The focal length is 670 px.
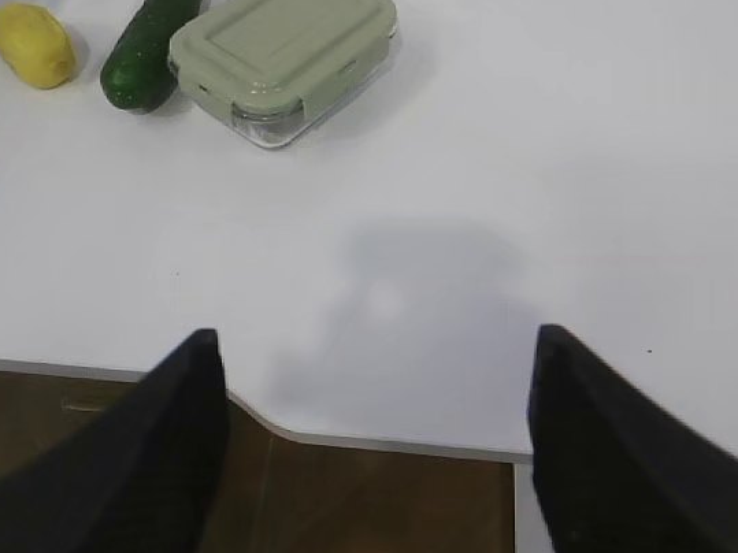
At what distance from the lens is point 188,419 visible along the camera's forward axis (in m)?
0.099

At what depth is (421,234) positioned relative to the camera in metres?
0.411

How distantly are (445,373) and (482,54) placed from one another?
0.854 ft

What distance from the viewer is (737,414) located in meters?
0.355

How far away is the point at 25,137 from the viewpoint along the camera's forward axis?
451 millimetres

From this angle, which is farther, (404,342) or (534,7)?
(534,7)

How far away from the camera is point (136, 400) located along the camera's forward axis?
0.093m

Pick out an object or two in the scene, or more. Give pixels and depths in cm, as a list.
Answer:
- brown floor (378, 519): 109.6 cm
- lunch box (285, 44): 41.4 cm

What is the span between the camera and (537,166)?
441 mm

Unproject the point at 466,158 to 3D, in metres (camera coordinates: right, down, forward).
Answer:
(0.065, -0.079, 0.444)

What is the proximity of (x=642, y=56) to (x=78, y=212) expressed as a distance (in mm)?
413

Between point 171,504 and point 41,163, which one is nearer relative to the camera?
point 171,504

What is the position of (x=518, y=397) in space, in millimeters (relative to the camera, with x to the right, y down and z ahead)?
(79, 64, 358)

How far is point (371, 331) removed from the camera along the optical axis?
0.377 m

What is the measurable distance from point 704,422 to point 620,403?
0.302m

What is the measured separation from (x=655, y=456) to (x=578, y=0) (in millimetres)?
530

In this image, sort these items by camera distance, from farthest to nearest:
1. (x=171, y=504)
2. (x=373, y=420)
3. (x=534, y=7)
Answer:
(x=534, y=7), (x=373, y=420), (x=171, y=504)

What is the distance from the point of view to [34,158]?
1.449ft
